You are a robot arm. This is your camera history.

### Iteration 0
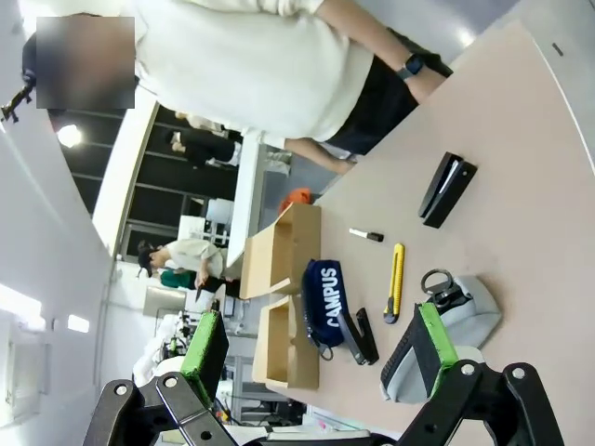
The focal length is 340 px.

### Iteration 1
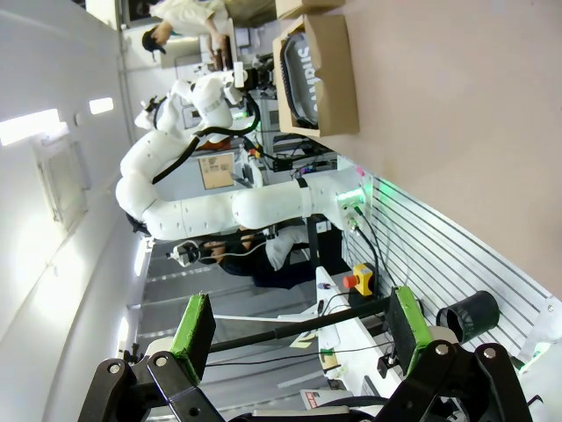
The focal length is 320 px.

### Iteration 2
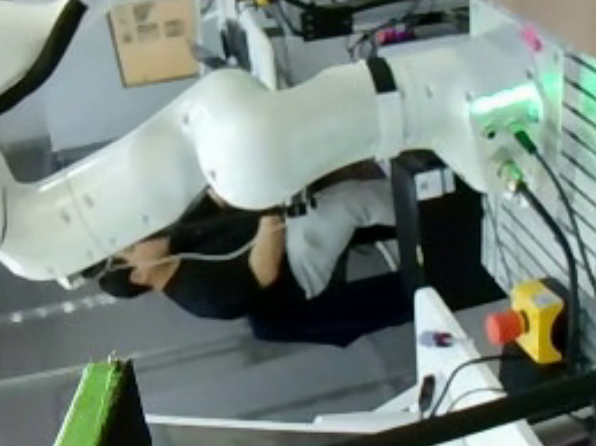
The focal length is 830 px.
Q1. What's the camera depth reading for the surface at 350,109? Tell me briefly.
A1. Roughly 2.9 feet.

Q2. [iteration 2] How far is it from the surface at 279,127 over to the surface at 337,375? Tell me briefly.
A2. I get 10.1 feet.

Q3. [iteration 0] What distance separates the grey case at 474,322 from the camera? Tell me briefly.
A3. Approximately 1.2 feet.

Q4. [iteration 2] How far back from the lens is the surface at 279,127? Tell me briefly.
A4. Approximately 2.8 feet.

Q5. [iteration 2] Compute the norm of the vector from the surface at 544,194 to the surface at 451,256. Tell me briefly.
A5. That's roughly 4.9 feet.

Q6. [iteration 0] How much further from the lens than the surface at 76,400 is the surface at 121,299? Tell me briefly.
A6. Roughly 7.3 feet farther from the camera.

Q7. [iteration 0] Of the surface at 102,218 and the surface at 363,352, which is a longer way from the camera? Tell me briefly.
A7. The surface at 102,218.

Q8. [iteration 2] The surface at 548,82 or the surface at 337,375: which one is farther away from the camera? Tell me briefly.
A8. The surface at 337,375 is farther.

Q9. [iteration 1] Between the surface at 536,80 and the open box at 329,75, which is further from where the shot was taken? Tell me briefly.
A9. The open box at 329,75 is the farther one.

